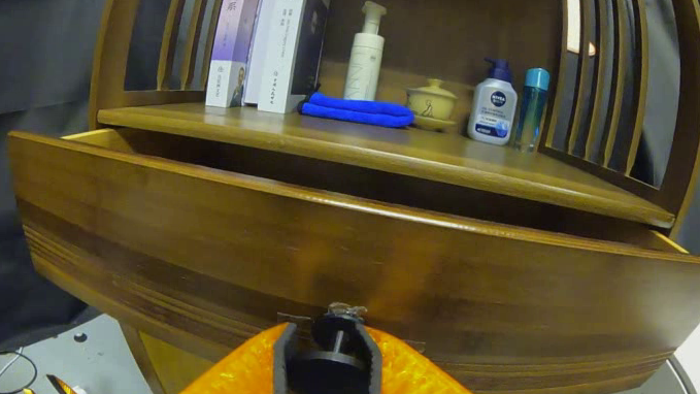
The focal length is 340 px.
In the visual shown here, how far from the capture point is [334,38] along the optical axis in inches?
19.73

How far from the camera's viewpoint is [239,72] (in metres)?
0.362

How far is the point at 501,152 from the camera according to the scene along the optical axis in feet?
1.201

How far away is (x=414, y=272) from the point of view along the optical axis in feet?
0.456

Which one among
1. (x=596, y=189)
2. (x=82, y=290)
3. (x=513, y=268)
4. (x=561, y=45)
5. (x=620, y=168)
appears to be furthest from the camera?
(x=561, y=45)

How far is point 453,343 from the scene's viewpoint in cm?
14.5

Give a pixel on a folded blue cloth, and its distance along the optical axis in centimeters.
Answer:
(356, 110), 38.6 centimeters

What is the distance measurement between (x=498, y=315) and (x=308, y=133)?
0.189m

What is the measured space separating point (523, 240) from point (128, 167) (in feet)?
0.619

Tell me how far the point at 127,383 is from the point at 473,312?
769 millimetres

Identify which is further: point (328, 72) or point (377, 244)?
point (328, 72)

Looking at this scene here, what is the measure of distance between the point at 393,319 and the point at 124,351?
799mm

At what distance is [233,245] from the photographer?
0.490 feet

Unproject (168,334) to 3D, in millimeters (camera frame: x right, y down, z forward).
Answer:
(-109, 96, 167)

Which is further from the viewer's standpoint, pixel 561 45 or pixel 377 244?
pixel 561 45

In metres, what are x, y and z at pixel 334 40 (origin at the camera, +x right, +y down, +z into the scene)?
(-0.023, -0.295, 0.502)

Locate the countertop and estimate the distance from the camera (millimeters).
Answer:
(409, 157), 214 millimeters

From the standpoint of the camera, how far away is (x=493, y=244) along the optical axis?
5.04 inches

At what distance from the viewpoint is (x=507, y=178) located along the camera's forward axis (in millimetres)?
207

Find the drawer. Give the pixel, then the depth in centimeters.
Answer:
(327, 265), 14.5 centimeters
